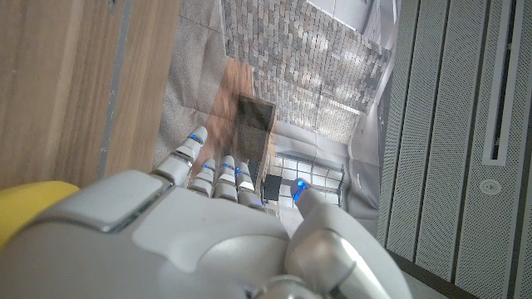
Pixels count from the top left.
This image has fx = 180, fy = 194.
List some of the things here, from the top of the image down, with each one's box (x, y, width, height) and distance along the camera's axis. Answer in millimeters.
1. window: [270, 155, 72, 53], 675 mm
2. black monitor: [263, 174, 20, 27], 602 mm

